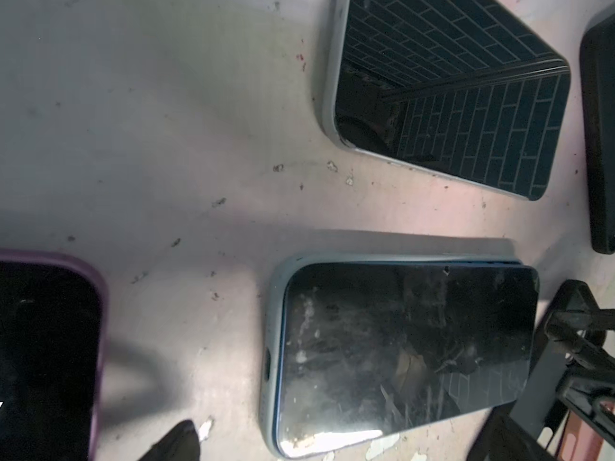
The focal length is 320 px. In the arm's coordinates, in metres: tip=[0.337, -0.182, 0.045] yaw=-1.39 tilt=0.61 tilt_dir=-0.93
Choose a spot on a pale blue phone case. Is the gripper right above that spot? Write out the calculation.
Pale blue phone case: pixel (274, 331)
Where the gripper would land: (302, 388)
Gap right in the picture ~ -0.008 m
Gap up in the picture ~ 0.021 m
Picture right, in the arm's axes = (cos(yaw), sin(yaw)) = (cos(-1.39), sin(-1.39)) = (0.180, -0.984)
Picture up, in the arm's axes = (-sin(yaw), cos(yaw)) = (0.984, 0.180)
Move = gap right * picture right + gap up * picture up = -0.008 * (0.180, -0.984) + 0.021 * (0.984, 0.180) = (0.019, 0.012) m
Target = tip + move = (0.337, -0.182) + (0.019, 0.012) = (0.356, -0.170) m
Distance to move = sqrt(0.019**2 + 0.012**2) = 0.022 m
Lined up (within 0.02 m)? 0.022 >= 0.02, so no
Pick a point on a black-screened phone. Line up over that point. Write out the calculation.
Black-screened phone: pixel (402, 346)
Where the gripper would land: (302, 388)
Gap right in the picture ~ 0.044 m
Gap up in the picture ~ 0.004 m
Picture right, in the arm's axes = (cos(yaw), sin(yaw)) = (cos(-1.39), sin(-1.39)) = (0.180, -0.984)
Picture up, in the arm's axes = (-sin(yaw), cos(yaw)) = (0.984, 0.180)
Move = gap right * picture right + gap up * picture up = 0.044 * (0.180, -0.984) + 0.004 * (0.984, 0.180) = (0.012, -0.043) m
Target = tip + move = (0.337, -0.182) + (0.012, -0.043) = (0.349, -0.225) m
Distance to move = sqrt(0.012**2 + (-0.043)**2) = 0.045 m
Lined up already (within 0.02 m)? 0.045 >= 0.02, so no
